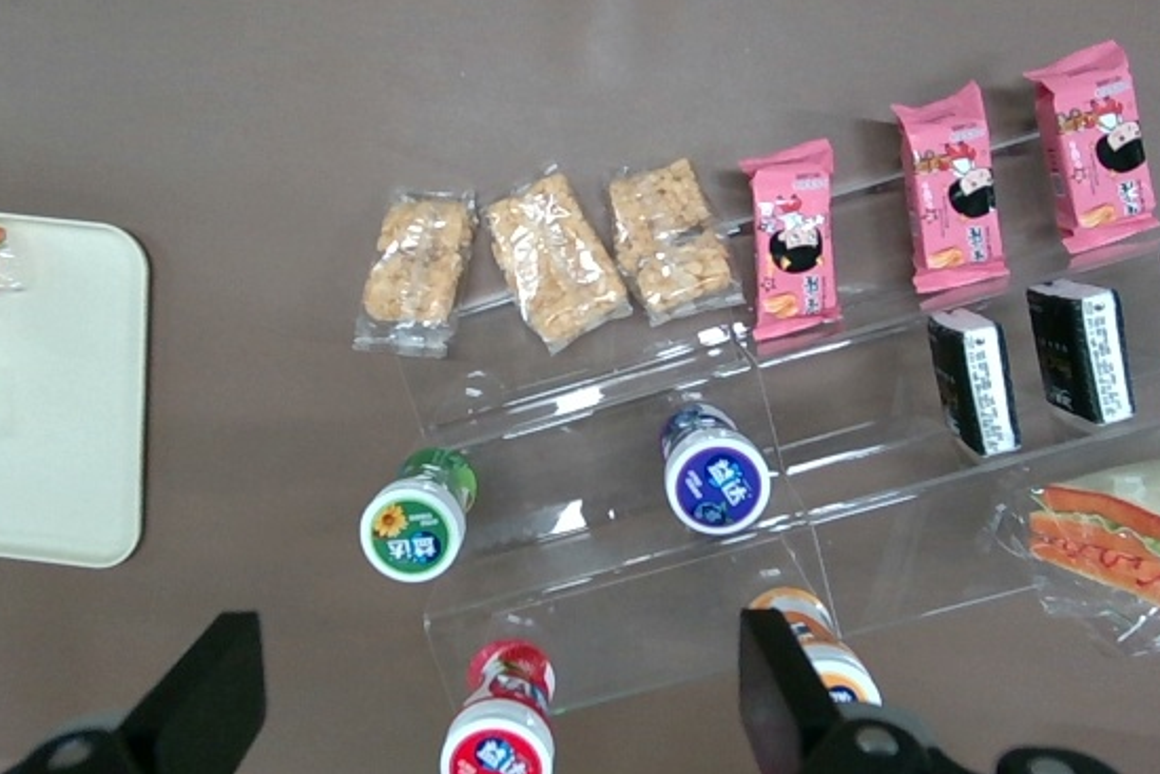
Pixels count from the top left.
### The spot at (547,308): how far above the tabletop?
It's 4.2 cm up.

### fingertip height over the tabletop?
The drop is 44.1 cm.

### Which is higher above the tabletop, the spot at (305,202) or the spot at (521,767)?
It's the spot at (521,767).

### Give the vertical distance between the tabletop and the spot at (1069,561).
It's 16.7 cm up.

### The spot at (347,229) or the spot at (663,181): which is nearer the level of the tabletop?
It's the spot at (347,229).

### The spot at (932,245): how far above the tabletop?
Its height is 6.4 cm.

